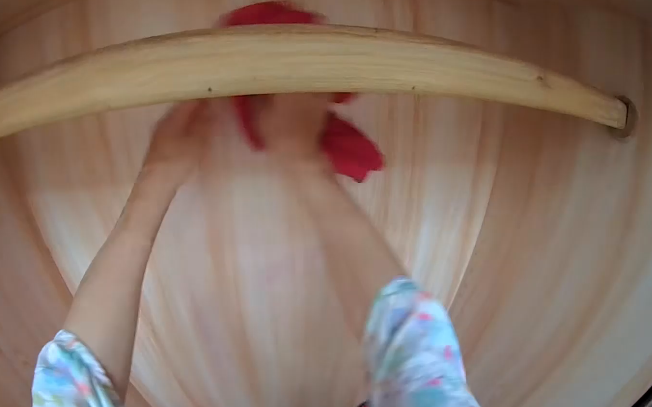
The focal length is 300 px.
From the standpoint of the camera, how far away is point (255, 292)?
50.4 centimetres

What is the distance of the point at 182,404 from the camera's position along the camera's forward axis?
651 millimetres

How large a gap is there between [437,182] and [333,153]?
0.218 metres

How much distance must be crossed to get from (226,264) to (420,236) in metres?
0.347

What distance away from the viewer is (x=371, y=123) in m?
0.410

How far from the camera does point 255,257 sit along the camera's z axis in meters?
0.465

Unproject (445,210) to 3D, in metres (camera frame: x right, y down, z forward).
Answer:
(0.221, 0.013, 0.518)

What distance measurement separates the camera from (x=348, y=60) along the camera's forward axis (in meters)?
0.125

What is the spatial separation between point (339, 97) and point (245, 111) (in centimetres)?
11.9

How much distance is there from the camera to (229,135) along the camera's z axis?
360mm

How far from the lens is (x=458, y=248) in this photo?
573 millimetres

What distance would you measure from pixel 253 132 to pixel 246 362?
1.743 feet

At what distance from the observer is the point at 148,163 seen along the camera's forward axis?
25.0cm

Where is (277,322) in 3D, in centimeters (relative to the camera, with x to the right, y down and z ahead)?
(-9.0, 23.8, 55.3)

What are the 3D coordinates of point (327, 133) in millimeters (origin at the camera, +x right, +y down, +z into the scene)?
(3, -88, 370)

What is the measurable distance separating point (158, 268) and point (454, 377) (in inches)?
17.88

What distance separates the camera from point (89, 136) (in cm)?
31.4

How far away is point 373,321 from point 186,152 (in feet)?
0.758
